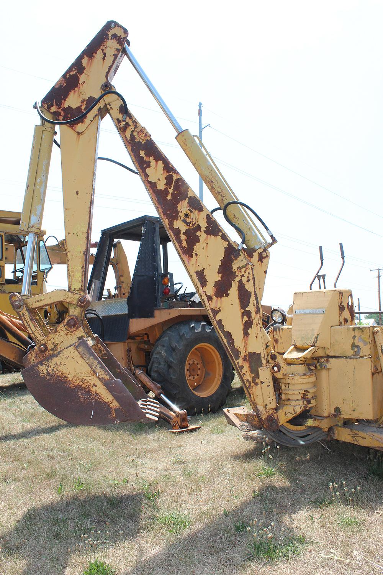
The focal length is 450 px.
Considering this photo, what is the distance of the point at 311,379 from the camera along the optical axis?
377cm

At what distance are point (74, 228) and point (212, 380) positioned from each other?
378 cm

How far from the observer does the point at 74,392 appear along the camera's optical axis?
2996 millimetres

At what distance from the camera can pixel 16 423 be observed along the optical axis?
225 inches

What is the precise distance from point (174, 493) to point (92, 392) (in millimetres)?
1109

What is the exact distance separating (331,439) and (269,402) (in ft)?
2.81

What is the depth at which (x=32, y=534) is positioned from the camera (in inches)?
112

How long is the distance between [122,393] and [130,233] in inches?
172

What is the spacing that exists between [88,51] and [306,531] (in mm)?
3745

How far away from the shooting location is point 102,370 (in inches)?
119

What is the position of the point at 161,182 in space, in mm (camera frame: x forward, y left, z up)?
(3473, 231, 818)

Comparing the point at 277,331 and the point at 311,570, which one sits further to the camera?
the point at 277,331

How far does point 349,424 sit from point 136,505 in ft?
6.15

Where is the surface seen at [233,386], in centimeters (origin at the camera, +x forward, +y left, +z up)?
(827, -78, -183)

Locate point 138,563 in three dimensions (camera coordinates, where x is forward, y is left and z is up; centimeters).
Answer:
(254, 30, -157)

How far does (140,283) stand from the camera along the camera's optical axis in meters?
6.03

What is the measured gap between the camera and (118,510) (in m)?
3.18

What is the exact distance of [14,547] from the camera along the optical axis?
2.70 metres

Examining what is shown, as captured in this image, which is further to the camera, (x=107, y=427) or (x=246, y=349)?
(x=107, y=427)

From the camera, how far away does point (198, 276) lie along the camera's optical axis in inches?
135

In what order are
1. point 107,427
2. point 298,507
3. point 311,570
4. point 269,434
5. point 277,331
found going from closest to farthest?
point 311,570 → point 298,507 → point 269,434 → point 277,331 → point 107,427

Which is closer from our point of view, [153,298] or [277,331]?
[277,331]

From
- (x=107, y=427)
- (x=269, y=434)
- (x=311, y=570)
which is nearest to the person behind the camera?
(x=311, y=570)
